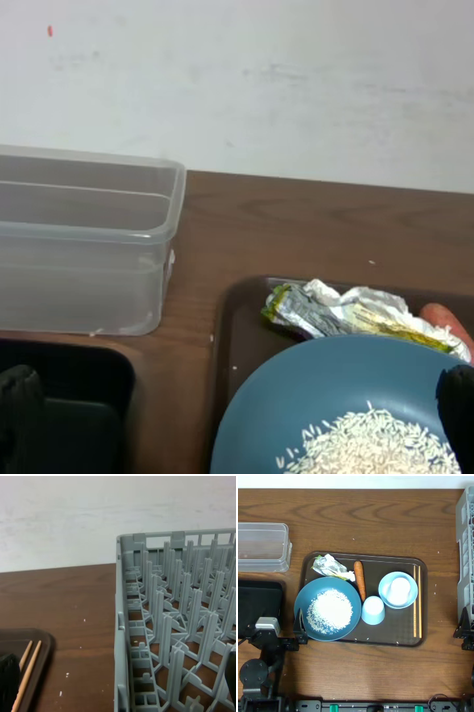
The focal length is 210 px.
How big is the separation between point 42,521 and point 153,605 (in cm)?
38.2

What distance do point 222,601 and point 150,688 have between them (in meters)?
0.220

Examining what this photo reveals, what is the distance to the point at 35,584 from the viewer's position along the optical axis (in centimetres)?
53.9

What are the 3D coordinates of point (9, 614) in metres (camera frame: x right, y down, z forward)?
(-0.220, 0.042, 0.429)

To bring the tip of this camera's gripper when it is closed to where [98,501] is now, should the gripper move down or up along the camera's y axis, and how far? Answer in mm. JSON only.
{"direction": "up", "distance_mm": 268}

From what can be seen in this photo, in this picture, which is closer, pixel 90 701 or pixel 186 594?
pixel 90 701

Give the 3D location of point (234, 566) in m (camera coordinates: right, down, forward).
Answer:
(0.206, -0.048, 0.376)

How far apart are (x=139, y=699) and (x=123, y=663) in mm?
105

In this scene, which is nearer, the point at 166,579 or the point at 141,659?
the point at 141,659

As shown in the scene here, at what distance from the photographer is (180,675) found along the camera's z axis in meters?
0.227

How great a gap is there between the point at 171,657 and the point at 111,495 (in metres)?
0.448

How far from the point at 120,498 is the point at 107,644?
1.235ft

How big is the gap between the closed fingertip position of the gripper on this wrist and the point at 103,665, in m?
0.225

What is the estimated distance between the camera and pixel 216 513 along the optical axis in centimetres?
56.9

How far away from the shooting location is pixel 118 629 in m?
0.212

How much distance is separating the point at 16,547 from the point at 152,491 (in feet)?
1.284

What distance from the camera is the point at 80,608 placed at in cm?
43.8

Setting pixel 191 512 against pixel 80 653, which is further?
pixel 191 512

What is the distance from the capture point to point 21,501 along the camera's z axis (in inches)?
20.67

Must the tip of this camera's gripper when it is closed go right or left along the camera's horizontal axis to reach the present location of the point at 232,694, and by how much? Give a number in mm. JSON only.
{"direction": "right", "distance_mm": 50}

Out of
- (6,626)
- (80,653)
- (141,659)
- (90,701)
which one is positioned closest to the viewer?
(90,701)

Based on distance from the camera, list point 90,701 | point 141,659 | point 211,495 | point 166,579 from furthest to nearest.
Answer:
point 211,495 > point 166,579 > point 141,659 > point 90,701

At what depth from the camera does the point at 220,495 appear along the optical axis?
546 mm

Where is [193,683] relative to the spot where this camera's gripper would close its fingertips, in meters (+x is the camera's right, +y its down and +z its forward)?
(0.096, 0.079, 0.174)

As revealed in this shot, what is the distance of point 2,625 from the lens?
40.1 cm

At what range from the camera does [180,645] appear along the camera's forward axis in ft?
1.027

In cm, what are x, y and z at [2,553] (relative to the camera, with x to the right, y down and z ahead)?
(-32.0, -11.2, 58.7)
